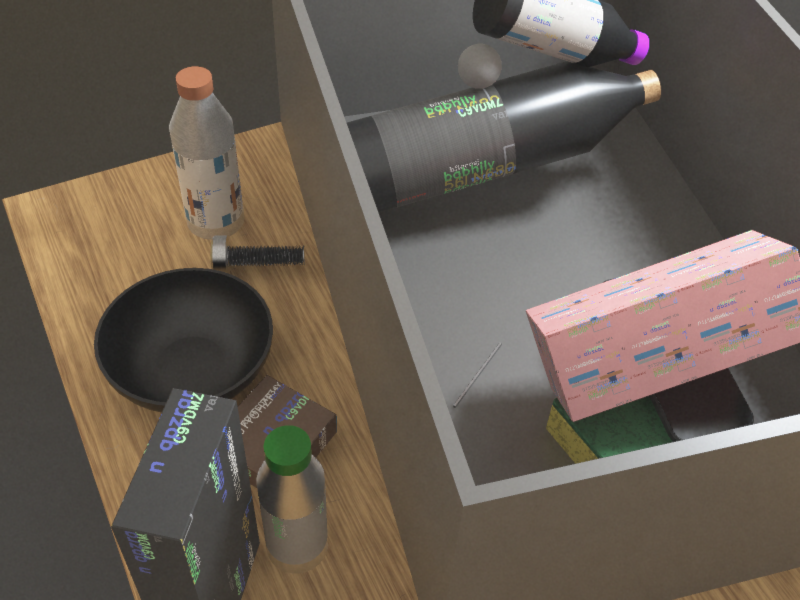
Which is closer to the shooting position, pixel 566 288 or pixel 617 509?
pixel 617 509

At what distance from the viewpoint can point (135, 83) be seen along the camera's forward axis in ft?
8.458

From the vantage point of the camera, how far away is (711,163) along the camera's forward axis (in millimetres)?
935

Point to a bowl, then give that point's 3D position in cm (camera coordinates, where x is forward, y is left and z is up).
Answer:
(183,336), at (83.4, 18.9, -3.2)

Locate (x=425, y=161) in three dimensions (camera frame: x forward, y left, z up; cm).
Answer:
(85.2, -2.3, 12.4)

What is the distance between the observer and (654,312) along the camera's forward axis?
2.270 ft

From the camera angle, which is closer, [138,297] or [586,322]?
[586,322]

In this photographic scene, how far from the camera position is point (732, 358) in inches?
27.69

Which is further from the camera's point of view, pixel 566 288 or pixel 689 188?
pixel 689 188

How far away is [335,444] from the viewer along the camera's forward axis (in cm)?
77.3

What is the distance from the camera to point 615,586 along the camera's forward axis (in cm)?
64.5

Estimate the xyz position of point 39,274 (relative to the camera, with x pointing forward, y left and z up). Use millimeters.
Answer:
(880, 332, 24)

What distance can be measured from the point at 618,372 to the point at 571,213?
0.947 feet

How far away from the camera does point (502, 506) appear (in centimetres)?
50.7

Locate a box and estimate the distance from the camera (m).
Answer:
(190, 505), 0.525 m

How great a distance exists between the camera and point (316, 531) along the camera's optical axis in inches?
26.19

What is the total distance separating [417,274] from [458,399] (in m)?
0.146

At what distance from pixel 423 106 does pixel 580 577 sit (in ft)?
1.462

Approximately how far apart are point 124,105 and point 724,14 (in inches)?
76.93
